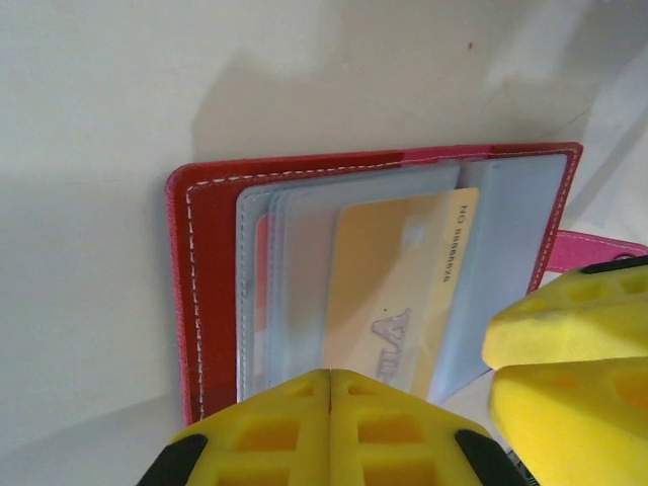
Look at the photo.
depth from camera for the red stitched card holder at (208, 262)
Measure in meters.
0.08m
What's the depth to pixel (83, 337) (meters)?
0.07m
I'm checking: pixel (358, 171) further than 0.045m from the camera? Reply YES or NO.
YES
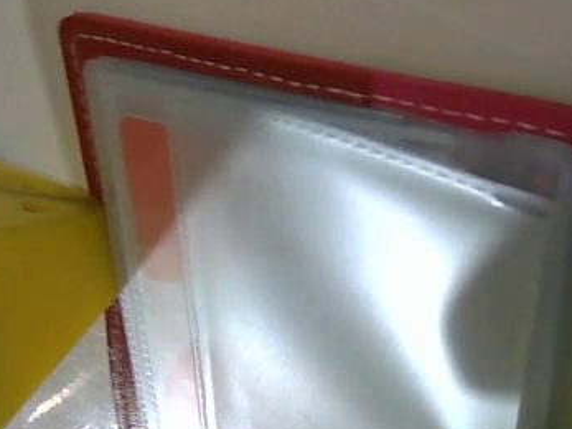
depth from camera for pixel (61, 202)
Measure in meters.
0.12m
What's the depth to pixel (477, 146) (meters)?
0.07m
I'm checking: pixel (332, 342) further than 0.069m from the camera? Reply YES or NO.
YES
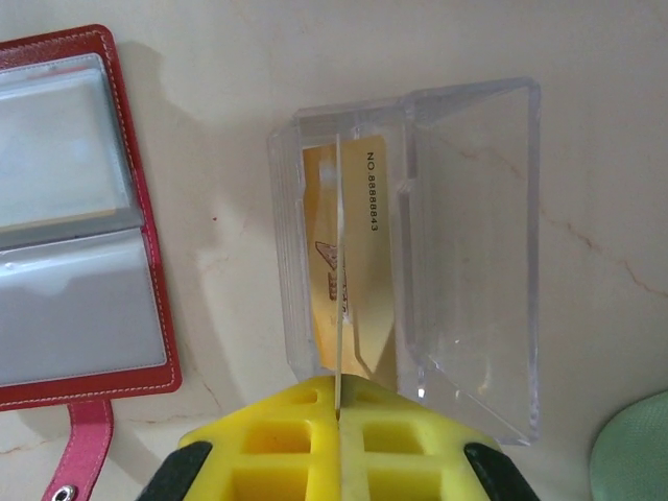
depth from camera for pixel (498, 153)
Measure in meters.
0.16m
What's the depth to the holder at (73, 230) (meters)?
0.17m
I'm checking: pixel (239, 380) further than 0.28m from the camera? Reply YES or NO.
NO
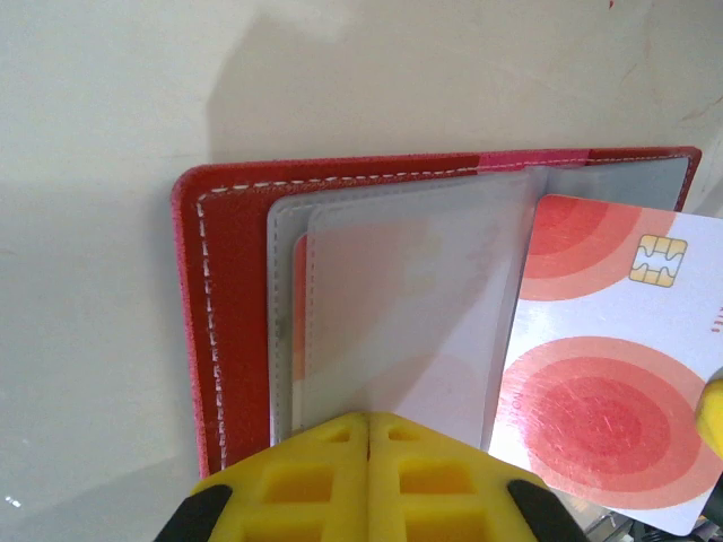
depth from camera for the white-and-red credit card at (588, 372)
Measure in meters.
0.11m
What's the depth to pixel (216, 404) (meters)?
0.07m
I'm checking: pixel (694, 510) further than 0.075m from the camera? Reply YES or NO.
YES
